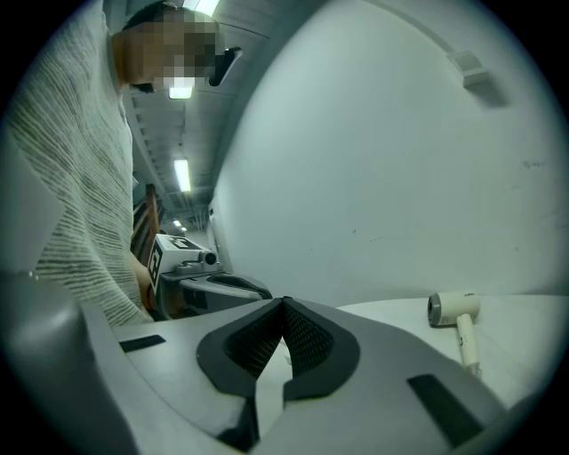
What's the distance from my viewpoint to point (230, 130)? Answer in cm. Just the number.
127
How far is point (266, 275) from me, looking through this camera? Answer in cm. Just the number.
113
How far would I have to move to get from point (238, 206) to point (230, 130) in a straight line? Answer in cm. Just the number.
90
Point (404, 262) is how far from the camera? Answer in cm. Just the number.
32
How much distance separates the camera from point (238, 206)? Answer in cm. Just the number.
138
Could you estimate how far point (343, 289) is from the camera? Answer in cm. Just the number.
52
